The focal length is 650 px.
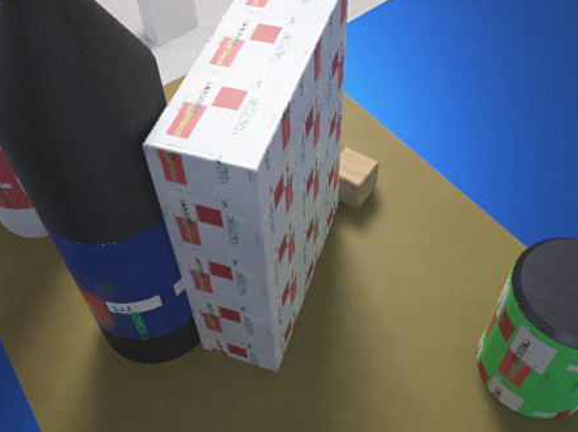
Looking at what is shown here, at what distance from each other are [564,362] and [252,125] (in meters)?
0.22

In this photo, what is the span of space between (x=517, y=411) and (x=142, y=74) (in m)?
0.33

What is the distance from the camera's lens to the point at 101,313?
0.42 m

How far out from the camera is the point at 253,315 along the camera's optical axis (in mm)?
407

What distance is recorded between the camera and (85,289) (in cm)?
40.1

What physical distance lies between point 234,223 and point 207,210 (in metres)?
0.01

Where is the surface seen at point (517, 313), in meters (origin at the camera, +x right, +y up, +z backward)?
(0.129, -0.055, -0.379)

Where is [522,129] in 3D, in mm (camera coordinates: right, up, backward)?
(211, 79, -602)

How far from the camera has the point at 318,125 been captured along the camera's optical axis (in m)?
0.40

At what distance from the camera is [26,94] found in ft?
0.90

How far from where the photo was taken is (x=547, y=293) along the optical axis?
0.38 metres

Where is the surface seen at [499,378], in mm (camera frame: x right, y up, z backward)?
(135, -104, -431)

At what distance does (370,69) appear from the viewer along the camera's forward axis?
25.92 inches

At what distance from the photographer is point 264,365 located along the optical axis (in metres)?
0.46

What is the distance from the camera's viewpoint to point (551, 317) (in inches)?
14.42
